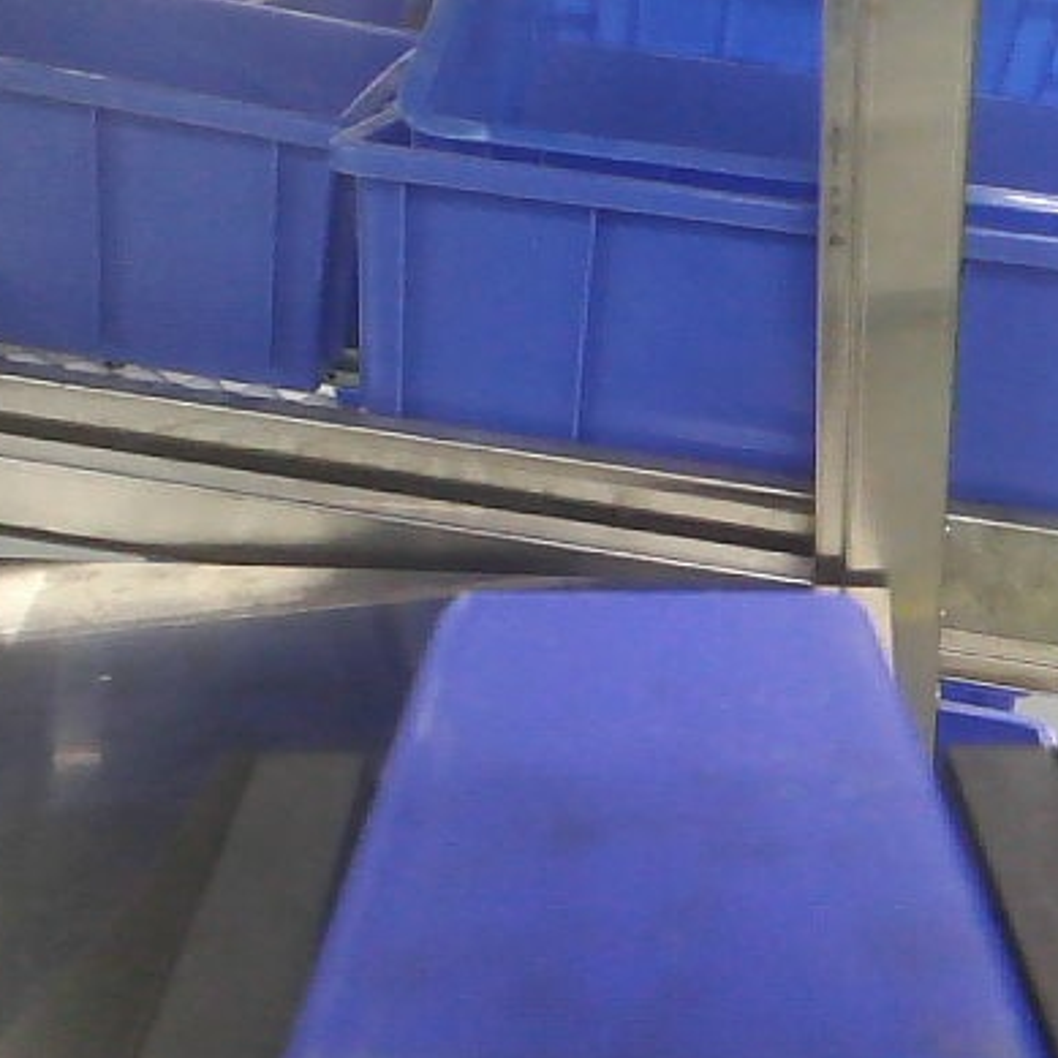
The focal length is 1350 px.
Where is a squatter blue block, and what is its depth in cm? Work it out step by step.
Location: (664, 920)
Edge pixels: (346, 882), (980, 882)
Apparent span = 980 - 346 = 634 px
Real span ≈ 4.1 cm
Distance from the camera = focal length * real span / apparent span = 1350 * 4.1 / 634 = 8.7 cm
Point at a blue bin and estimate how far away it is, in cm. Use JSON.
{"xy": [42, 159], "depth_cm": 73.7}
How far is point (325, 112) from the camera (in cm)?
93.5
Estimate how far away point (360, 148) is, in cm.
67.1
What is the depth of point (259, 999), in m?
0.08
